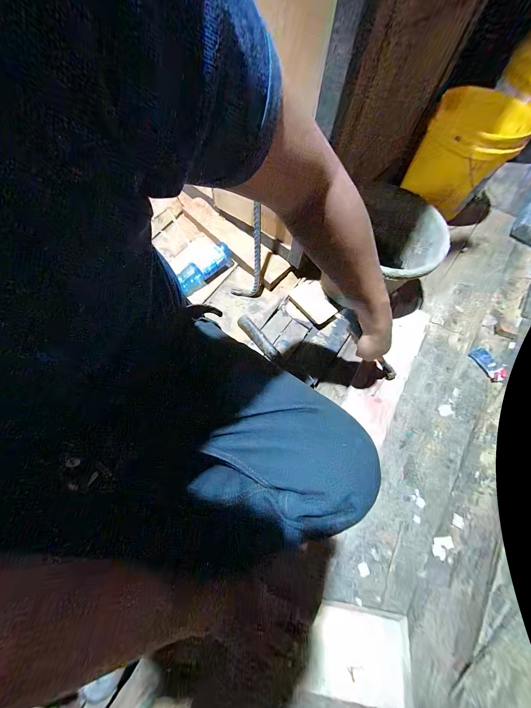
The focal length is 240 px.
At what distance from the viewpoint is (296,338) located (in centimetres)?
65.6

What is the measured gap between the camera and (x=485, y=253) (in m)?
0.793

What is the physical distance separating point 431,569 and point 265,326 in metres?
0.625

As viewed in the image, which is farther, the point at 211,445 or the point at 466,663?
the point at 466,663

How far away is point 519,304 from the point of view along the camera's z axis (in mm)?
713

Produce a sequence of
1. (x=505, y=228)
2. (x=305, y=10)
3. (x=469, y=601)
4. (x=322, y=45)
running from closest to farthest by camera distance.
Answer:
(x=305, y=10) < (x=322, y=45) < (x=469, y=601) < (x=505, y=228)

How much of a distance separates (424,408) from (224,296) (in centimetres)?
60.2

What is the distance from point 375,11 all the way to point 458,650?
1041 millimetres

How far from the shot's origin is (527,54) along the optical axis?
754 millimetres

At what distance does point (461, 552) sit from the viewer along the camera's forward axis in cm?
48.9

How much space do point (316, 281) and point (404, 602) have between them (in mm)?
731

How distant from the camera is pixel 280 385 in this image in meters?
0.341

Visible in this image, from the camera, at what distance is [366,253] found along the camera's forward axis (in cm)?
29.6

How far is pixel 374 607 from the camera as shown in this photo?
1.444ft

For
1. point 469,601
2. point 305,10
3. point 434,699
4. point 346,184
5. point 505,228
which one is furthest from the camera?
point 505,228

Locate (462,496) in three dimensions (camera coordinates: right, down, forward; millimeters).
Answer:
(427, 308, 522)

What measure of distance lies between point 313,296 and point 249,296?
0.184 metres

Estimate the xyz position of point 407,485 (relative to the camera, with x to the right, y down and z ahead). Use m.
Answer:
(0.310, 0.288, 0.528)

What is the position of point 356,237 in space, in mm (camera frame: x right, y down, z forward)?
(107, -136, 281)

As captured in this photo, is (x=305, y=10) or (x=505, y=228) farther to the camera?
(x=505, y=228)

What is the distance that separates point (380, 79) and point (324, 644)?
42.09 inches

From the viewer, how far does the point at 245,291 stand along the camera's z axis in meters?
0.708

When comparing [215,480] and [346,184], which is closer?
[346,184]
